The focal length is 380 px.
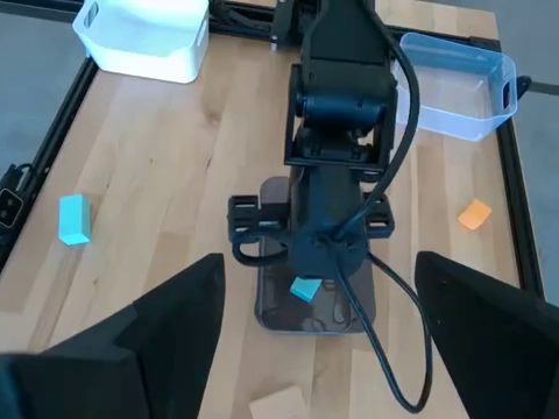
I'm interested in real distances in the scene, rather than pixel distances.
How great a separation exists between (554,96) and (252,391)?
217.2cm

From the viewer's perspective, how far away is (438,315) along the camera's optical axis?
0.092m

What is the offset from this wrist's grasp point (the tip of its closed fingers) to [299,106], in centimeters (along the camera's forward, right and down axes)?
(16.8, 0.2, -9.4)

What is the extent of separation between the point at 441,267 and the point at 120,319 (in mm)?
72

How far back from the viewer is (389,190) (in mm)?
600

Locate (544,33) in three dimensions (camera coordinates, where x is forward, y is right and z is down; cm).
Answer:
(207.1, 150.3, -100.0)

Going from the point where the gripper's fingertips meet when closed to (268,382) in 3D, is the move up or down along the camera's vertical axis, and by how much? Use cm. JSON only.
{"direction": "down", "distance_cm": 19.8}

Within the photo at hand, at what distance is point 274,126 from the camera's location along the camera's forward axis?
64.3cm

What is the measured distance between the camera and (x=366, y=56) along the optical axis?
0.266m

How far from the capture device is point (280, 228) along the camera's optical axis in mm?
392

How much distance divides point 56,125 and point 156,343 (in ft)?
2.205

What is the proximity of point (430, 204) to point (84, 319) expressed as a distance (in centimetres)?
52.6

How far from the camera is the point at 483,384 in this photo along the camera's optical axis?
0.075m

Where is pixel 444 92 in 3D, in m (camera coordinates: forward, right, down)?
(0.695, 0.310, -0.220)

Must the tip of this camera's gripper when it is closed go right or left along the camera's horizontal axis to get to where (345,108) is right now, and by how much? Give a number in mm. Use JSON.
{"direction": "right", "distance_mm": 35}

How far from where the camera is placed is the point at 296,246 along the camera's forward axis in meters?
0.292

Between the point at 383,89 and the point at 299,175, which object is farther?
the point at 299,175

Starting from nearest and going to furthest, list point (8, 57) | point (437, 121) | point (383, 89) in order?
point (383, 89), point (437, 121), point (8, 57)

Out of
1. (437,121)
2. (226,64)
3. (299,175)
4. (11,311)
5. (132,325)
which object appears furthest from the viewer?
(226,64)

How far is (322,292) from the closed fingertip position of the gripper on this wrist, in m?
0.427

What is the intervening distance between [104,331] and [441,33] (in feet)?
2.864

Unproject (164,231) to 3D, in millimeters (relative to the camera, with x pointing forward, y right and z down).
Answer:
(552, -166, 31)

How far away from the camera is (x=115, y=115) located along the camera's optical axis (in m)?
0.637

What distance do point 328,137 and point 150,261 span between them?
34.6 centimetres

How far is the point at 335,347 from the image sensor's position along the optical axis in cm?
49.3

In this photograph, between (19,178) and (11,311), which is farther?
(19,178)

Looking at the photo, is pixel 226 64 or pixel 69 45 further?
pixel 69 45
